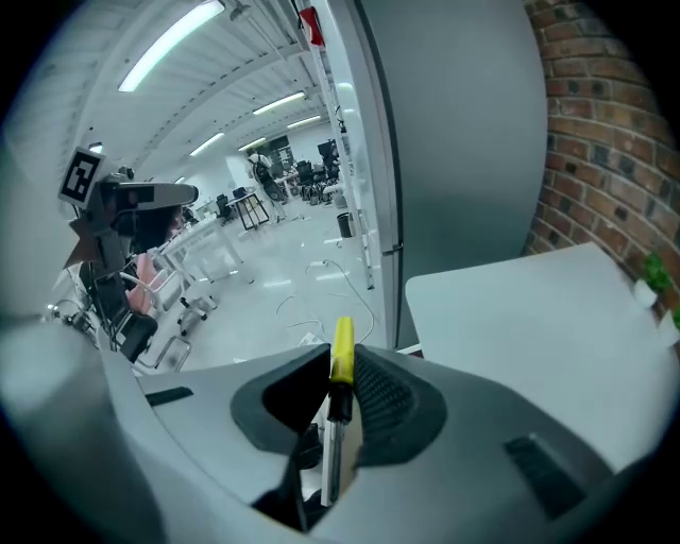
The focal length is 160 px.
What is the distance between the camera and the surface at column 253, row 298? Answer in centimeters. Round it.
145 cm
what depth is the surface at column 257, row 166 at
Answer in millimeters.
2472 mm
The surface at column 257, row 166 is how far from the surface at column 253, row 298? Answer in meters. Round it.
2.51 m
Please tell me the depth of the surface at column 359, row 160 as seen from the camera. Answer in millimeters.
349 mm
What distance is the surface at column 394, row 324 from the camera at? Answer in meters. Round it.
0.57 m
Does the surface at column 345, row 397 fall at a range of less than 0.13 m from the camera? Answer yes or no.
Yes
